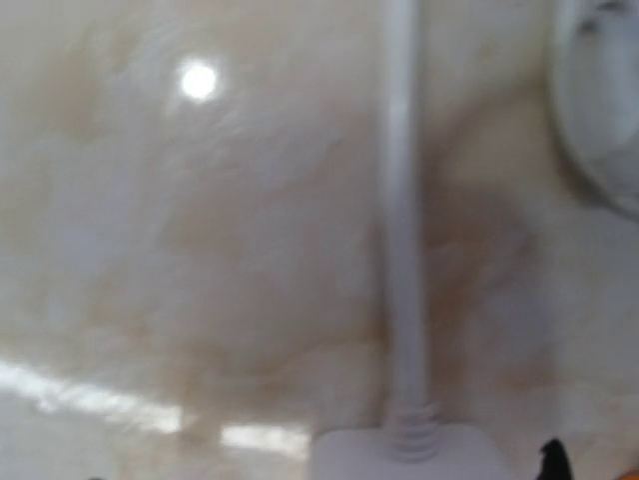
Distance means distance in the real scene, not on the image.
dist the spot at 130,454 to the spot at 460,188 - 4.3 inches
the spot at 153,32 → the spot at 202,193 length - 1.6 inches
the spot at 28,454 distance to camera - 5.0 inches
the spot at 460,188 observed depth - 4.6 inches
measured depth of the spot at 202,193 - 4.6 inches
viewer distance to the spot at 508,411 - 4.8 inches
